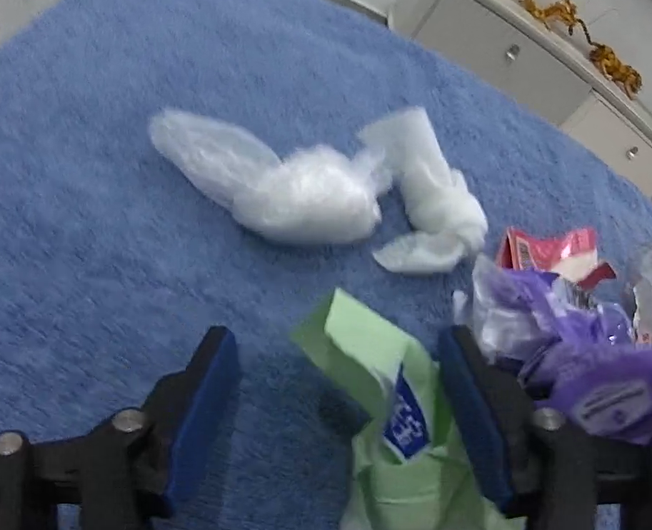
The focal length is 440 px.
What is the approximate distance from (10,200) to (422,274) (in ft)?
0.56

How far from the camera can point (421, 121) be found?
0.18 meters

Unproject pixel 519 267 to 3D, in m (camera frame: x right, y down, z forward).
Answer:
(0.091, 0.003, 0.192)

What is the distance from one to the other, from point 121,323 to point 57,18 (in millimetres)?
177

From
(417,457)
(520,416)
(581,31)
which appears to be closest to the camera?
(520,416)

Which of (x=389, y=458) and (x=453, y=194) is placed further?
(x=453, y=194)

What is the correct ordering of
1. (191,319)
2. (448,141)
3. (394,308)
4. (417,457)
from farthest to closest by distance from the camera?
(448,141), (394,308), (191,319), (417,457)

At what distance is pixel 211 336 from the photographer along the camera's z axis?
111 millimetres

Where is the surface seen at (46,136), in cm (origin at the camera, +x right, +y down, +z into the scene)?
(-11.2, -4.8, 14.4)

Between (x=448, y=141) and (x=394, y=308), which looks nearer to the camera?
(x=394, y=308)

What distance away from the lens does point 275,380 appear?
13.9 cm

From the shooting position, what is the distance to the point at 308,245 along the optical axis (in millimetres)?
173

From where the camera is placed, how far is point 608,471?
65 millimetres

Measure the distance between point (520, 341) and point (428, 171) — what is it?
91 millimetres

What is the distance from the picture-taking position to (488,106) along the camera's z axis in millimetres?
314

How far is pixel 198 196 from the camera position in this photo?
0.16 metres

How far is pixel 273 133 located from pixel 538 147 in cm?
23.4

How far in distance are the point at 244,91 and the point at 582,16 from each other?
1547 mm

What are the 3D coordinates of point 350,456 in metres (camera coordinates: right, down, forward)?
(0.008, 0.063, 0.135)

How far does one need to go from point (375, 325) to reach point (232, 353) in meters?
0.04

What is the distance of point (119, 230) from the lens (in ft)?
0.46

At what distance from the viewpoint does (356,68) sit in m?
0.26

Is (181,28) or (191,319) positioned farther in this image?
(181,28)
